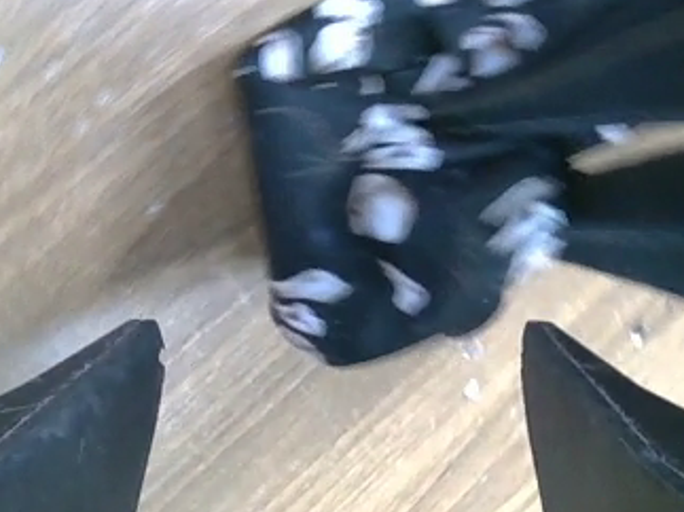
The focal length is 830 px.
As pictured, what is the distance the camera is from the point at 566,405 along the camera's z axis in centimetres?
12.3

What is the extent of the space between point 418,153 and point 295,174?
0.091 ft

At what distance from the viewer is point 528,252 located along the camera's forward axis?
0.174 metres

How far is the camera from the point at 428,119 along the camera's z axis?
0.182m

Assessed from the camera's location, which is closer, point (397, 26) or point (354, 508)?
point (397, 26)

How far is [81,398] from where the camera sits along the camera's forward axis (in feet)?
0.380

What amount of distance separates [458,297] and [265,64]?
6.7cm

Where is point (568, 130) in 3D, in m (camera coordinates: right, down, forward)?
(0.045, -0.025, 0.164)

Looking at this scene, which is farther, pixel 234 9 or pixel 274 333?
pixel 274 333

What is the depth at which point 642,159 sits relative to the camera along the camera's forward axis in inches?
7.76

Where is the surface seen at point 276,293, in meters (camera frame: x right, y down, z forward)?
(-0.013, 0.008, 0.172)

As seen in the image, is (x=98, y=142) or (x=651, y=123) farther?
(x=98, y=142)

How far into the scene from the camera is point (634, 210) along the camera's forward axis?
0.172 meters

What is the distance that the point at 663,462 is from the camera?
3.29 inches

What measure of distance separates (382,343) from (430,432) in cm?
8.5

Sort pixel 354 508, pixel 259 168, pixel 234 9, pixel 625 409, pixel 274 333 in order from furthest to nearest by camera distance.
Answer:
pixel 354 508
pixel 274 333
pixel 234 9
pixel 259 168
pixel 625 409

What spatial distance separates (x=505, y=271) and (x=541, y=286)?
8.8 cm

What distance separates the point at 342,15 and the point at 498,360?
0.385 ft

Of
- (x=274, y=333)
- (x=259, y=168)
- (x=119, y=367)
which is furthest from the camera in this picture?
(x=274, y=333)

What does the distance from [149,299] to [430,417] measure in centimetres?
9.6

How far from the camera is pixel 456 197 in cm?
17.3

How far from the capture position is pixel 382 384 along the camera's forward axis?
0.237 metres

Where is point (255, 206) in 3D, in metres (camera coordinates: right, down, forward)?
(-0.021, -0.012, 0.205)
